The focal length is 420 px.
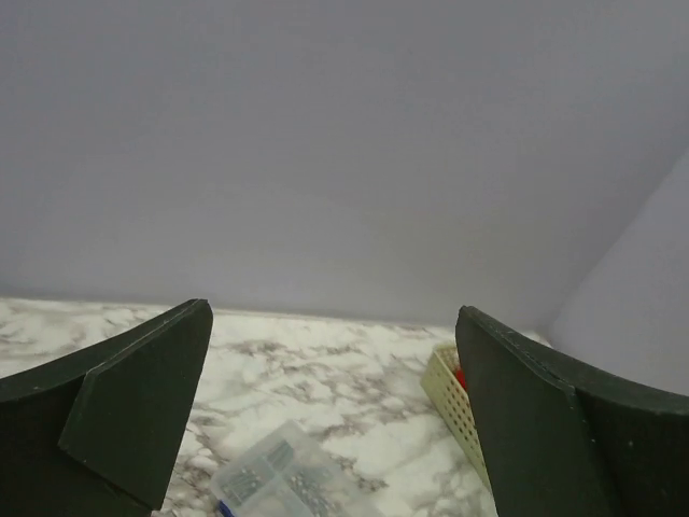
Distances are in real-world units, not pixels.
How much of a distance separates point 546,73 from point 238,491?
2.339 ft

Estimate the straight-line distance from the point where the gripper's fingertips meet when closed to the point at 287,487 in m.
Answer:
0.47

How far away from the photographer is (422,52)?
57.0cm

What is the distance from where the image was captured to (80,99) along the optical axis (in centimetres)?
50.3

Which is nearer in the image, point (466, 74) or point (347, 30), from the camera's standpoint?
point (347, 30)

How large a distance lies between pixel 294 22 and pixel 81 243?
0.44 metres

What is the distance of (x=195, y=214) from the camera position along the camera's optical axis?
2.092ft

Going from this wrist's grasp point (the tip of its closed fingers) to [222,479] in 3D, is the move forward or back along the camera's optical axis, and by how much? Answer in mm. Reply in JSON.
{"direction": "forward", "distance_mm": 335}

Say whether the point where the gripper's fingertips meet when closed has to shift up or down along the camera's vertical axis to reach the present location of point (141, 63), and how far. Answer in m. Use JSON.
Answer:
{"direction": "up", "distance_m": 0.257}

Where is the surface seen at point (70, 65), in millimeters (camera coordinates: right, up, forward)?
(-318, 228, 479)

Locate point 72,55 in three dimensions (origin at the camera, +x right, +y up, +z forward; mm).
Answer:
(-313, 237, 475)

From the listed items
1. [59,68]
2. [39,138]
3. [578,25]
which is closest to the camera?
[59,68]

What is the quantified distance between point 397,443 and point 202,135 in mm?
533

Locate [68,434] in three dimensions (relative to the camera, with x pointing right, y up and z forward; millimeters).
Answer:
(-50, -31, 75)

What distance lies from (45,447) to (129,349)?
0.099 feet

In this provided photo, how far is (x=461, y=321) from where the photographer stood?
14.3cm

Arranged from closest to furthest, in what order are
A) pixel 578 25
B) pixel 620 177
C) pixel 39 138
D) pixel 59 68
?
pixel 59 68, pixel 39 138, pixel 578 25, pixel 620 177

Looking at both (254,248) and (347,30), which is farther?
(254,248)

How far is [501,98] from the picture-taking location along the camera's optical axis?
25.24 inches

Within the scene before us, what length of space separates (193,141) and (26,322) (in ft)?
1.19

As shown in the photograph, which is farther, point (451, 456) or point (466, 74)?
point (451, 456)

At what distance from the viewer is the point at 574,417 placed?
71mm

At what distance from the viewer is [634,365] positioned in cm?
86.3

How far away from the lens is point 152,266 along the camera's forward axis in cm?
67.5

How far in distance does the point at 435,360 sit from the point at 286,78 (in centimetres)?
50.0

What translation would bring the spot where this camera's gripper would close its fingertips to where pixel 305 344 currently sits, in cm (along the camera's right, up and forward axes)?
(-6.9, -12.5, 60.7)

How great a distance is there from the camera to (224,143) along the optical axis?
0.58 meters
